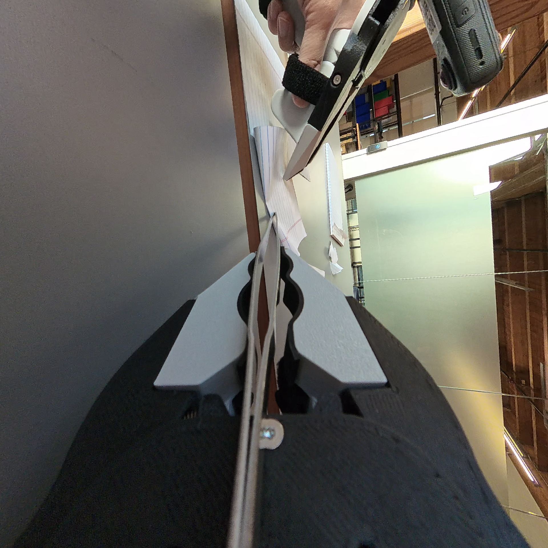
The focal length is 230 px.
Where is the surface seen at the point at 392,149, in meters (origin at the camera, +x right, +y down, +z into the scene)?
(0.960, -1.011, 1.870)

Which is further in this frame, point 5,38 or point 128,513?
point 5,38

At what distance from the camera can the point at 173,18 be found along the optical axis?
0.130 metres

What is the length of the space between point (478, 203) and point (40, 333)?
92.97 inches

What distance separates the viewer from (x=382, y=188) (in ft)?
6.498

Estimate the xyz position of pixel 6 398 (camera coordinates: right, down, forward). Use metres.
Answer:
(-0.074, 0.034, 0.063)

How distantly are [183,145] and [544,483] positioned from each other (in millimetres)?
4894

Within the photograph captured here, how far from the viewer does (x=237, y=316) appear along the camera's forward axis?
0.284ft

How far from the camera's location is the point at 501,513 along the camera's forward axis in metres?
0.042

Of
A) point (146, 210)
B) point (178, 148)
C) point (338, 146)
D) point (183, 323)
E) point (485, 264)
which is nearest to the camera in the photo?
point (183, 323)

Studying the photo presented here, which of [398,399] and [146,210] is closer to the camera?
[398,399]

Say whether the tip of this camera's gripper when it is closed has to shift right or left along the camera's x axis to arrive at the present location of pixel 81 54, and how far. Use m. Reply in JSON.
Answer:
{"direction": "left", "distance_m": 0.071}

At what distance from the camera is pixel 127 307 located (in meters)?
0.094

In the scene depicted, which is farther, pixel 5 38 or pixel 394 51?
pixel 394 51

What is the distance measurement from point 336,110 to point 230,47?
100 mm

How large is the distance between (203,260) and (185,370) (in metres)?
0.080

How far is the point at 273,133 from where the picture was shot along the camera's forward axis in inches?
9.07

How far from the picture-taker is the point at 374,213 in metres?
2.028

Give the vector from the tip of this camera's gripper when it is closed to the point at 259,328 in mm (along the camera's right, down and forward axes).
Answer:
(-10, 60, 41)

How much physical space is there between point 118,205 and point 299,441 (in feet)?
0.343

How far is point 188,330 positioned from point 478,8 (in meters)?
0.263

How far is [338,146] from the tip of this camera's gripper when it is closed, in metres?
0.660

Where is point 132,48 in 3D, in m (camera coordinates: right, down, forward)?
(-0.065, -0.103, 0.105)

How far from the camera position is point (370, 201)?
2.030 m

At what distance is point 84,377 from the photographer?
8.0 centimetres

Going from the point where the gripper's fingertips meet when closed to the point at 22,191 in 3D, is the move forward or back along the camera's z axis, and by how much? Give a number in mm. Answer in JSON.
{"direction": "back", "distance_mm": 84}

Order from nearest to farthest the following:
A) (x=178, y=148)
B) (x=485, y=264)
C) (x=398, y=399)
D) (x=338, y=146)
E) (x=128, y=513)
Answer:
(x=128, y=513) < (x=398, y=399) < (x=178, y=148) < (x=338, y=146) < (x=485, y=264)
